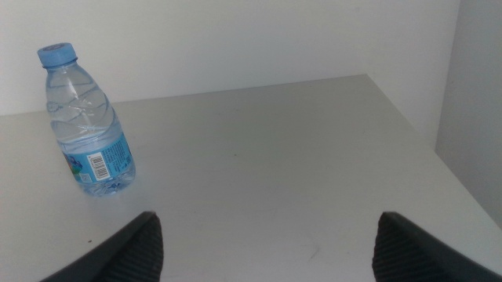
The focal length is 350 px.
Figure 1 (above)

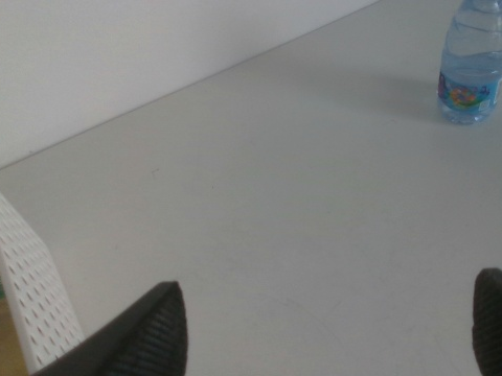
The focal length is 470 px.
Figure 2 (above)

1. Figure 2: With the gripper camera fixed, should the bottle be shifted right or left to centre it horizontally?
Left.
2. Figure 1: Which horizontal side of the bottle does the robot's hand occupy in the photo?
Right.
